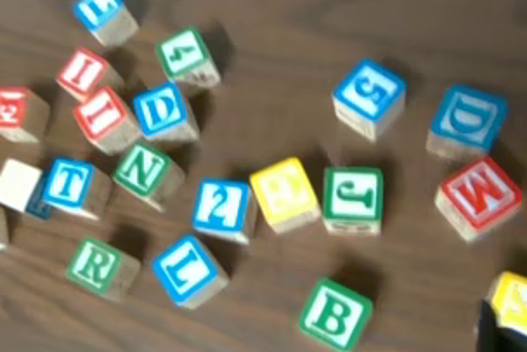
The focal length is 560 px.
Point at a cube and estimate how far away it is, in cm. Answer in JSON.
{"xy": [103, 269], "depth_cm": 34.0}
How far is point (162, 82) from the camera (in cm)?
40.1
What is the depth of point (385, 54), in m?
0.356
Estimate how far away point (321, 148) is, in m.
0.351
